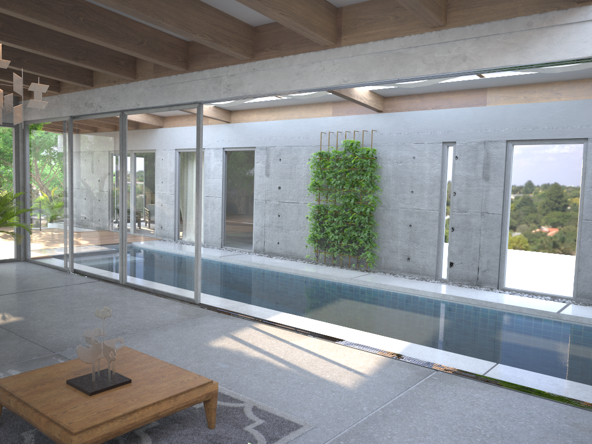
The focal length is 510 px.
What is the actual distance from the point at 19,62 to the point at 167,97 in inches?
89.2

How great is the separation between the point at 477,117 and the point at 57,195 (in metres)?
7.51

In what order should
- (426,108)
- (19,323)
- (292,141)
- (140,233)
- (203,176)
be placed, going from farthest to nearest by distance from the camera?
(203,176)
(292,141)
(426,108)
(140,233)
(19,323)

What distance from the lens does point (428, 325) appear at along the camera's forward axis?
6.55m

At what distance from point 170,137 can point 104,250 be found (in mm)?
2479

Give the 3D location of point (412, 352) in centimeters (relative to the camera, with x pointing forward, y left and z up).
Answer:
(529, -120, -135)

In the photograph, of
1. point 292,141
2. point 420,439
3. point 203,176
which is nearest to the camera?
point 420,439

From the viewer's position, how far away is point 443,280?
919 cm

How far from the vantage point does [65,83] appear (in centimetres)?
875

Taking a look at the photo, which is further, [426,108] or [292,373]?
[426,108]

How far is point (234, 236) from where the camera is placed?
12.6 metres

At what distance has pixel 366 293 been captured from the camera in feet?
27.3

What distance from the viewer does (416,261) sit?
31.1 feet

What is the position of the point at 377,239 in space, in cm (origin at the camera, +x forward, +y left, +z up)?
(985, -156, -34)

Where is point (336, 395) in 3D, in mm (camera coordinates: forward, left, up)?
(4181, -332, -1412)

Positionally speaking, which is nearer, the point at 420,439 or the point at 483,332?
the point at 420,439

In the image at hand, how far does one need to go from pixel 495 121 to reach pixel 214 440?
710cm

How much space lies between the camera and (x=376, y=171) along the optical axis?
979cm

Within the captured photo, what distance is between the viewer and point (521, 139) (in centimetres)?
824

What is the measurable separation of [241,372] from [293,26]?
10.6 feet

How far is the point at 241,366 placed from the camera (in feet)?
15.6

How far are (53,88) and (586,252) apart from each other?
29.6 ft

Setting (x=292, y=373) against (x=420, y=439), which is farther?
(x=292, y=373)
